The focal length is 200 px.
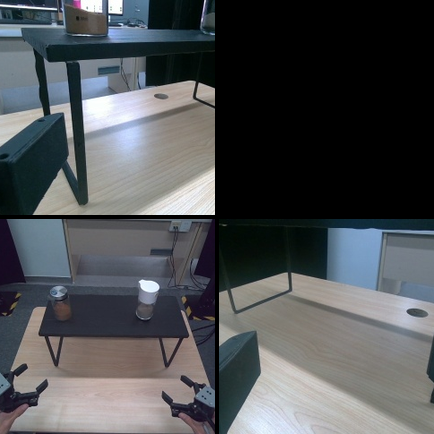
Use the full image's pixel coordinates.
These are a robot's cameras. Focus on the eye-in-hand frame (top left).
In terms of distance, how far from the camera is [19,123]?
565 millimetres

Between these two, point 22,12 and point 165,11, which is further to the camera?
point 22,12

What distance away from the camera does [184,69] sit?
177.5 cm

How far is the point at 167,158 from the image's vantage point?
1.306ft

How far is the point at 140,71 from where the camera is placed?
6.866 feet

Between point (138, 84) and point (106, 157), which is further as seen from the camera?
point (138, 84)

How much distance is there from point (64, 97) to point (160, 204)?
2.17 meters

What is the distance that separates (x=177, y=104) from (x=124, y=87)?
5.152 feet

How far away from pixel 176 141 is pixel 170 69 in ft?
4.71

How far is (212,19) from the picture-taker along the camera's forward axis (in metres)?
0.36

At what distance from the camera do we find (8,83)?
1642 millimetres

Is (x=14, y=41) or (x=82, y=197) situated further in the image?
(x=14, y=41)

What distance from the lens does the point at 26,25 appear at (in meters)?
1.60

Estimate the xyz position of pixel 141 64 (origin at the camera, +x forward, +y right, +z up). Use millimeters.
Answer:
(2062, 374, 457)

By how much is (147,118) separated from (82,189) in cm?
33.6

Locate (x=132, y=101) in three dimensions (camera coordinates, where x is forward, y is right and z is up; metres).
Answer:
(0.700, 0.091, 0.021)

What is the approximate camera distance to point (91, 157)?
0.41 metres

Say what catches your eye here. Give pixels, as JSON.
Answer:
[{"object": "shelf", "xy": [148, 40]}]
